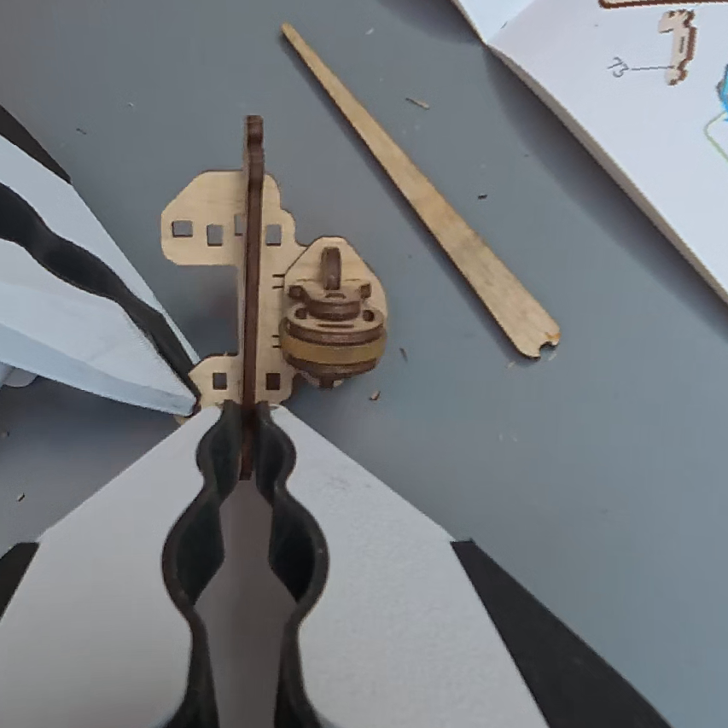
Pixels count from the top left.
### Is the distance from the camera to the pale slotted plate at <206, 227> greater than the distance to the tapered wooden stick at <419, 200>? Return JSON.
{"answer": false}

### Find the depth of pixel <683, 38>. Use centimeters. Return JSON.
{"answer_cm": 15}

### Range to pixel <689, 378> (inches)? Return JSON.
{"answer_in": 6}

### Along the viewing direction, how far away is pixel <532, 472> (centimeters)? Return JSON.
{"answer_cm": 15}

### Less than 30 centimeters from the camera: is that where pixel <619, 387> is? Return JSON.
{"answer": true}

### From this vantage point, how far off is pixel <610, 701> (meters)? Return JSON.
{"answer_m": 0.07}

